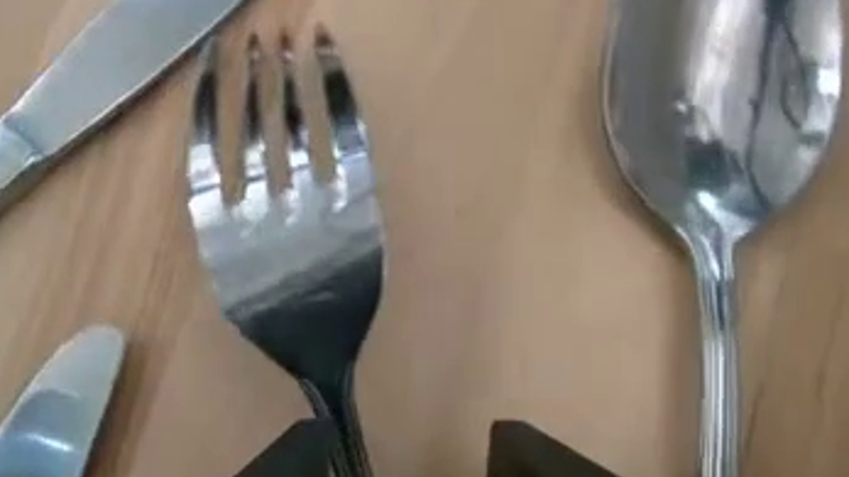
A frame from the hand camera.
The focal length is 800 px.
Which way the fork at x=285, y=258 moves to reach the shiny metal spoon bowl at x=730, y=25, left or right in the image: right.
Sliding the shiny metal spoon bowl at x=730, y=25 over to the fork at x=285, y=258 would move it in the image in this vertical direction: down.
